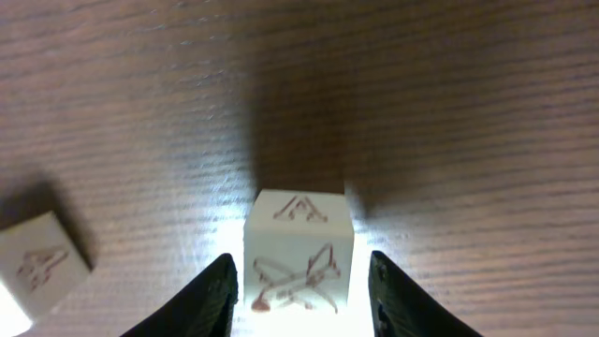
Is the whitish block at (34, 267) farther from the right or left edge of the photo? right
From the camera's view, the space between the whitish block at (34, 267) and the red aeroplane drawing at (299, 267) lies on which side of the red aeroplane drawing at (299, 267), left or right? left
